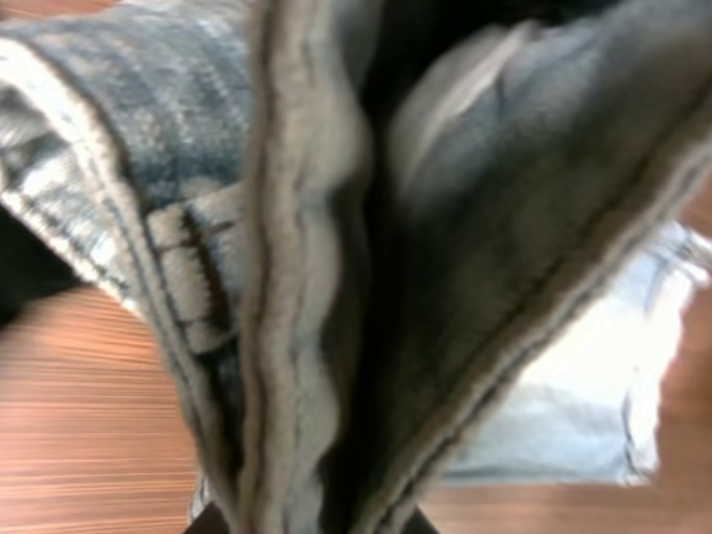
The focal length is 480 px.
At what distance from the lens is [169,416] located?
0.261 m

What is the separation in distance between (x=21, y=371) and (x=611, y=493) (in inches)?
17.04

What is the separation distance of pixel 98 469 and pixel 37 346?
75mm

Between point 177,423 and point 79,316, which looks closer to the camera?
point 79,316

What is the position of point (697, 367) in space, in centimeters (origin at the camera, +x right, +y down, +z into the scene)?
(28.7, 8.5, 42.5)

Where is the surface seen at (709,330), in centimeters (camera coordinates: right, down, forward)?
(29.7, 5.3, 42.6)

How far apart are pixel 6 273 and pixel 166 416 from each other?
0.368 ft

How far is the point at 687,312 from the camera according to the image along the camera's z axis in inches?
16.24

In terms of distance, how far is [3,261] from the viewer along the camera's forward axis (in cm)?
19.7

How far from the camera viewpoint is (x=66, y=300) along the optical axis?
0.235 meters

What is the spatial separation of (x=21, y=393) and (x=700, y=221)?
0.492 meters

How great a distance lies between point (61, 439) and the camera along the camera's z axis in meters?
0.240

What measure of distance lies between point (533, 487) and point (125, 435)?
0.292 metres

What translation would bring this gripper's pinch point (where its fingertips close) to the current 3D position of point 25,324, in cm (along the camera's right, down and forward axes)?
(-15.8, -0.5, 13.5)

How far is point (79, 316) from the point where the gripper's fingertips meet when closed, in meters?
0.198

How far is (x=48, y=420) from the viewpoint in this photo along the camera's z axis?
237 millimetres

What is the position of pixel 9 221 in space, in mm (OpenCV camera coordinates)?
(-148, -19, 194)

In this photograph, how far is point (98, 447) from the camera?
0.248 metres

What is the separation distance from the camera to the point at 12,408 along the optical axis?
23.0 centimetres

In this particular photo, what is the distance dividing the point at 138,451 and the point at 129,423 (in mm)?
17

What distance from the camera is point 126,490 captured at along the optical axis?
0.255 meters
